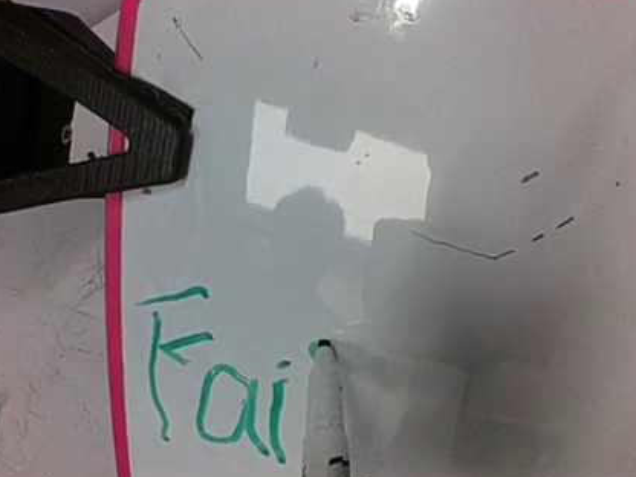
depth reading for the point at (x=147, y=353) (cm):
15.4
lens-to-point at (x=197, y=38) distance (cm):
12.6
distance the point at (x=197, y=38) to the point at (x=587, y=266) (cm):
11.2
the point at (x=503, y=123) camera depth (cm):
11.3
